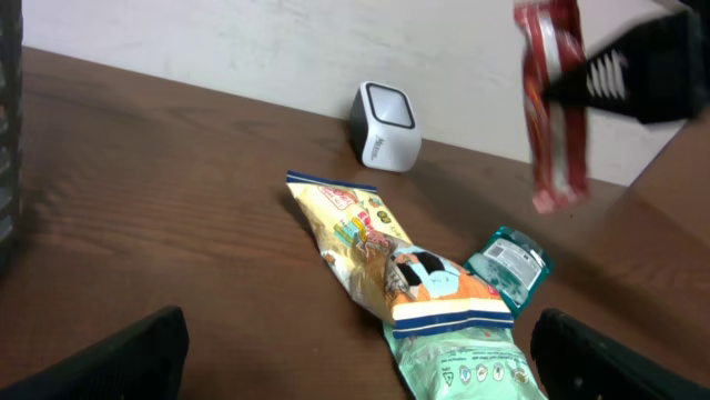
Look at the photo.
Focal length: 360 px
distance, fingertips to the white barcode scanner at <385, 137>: 41.4 cm
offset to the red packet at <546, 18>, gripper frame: 14.4 cm right / 7.7 cm up / 23.5 cm forward
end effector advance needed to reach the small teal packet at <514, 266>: 23.9 cm
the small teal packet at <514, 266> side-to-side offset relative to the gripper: 16.5 cm right
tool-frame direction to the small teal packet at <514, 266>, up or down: down
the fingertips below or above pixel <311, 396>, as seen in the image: above
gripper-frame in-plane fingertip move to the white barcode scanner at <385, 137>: 3.7 cm right / 6.6 cm down
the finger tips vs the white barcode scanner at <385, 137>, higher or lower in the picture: lower
